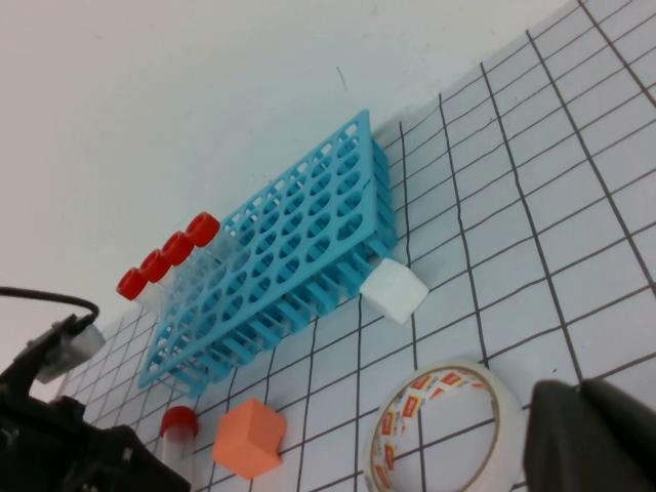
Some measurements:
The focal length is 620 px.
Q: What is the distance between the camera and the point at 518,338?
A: 33.5 cm
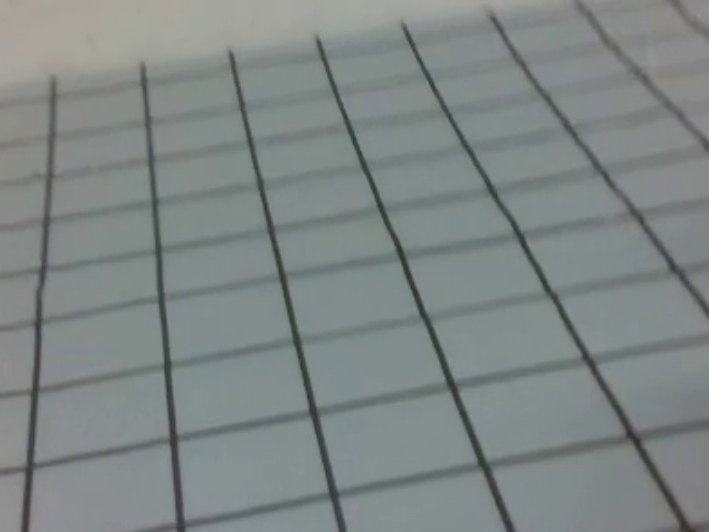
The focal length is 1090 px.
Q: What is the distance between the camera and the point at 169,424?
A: 35.2 cm
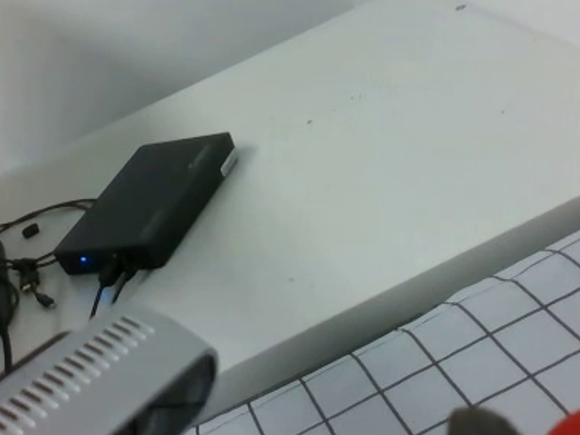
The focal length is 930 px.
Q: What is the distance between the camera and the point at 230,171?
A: 92.9 cm
